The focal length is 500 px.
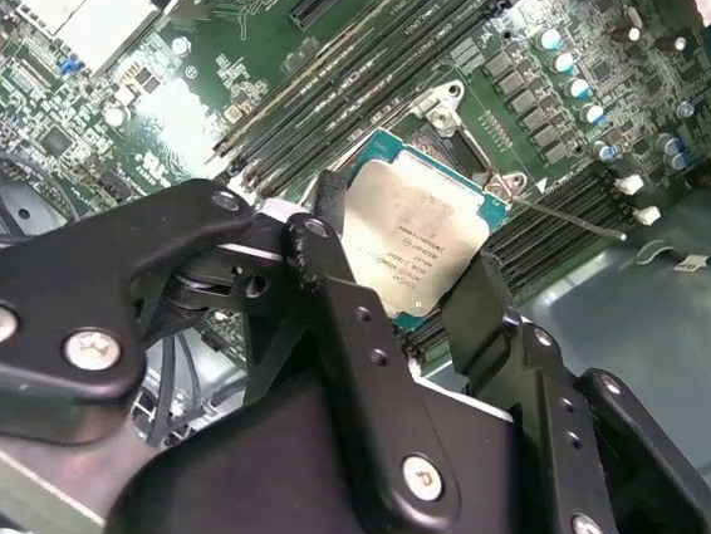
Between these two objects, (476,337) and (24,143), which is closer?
(476,337)

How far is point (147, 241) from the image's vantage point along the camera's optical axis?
0.270ft

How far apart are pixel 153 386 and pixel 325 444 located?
0.946ft

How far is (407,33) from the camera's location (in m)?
0.220

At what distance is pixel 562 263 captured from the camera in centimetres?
27.2

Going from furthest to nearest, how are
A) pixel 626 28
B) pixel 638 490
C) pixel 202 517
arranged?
pixel 626 28, pixel 638 490, pixel 202 517

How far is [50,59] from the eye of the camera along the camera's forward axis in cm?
22.8

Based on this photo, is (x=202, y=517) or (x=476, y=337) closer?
(x=202, y=517)

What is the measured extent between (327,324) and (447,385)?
21.9 centimetres

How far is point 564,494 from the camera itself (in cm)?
7.1

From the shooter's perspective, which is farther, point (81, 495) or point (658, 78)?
point (658, 78)

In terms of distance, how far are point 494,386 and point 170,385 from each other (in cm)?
18.4

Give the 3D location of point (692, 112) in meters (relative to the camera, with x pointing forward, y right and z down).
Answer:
(0.235, 0.165, -0.075)

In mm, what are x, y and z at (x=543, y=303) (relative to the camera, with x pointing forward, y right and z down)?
(278, 106, 21)

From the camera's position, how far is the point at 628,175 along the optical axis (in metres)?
0.235

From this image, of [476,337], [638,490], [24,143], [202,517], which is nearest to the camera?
[202,517]

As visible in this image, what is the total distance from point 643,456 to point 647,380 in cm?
12.3

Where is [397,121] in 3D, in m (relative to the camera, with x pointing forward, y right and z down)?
(0.238, 0.020, -0.070)

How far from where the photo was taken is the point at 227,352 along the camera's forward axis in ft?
0.986

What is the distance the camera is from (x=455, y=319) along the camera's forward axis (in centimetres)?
14.4

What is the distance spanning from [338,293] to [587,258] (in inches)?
8.97

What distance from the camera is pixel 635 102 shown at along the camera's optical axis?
23.5cm

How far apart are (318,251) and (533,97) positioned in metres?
0.173
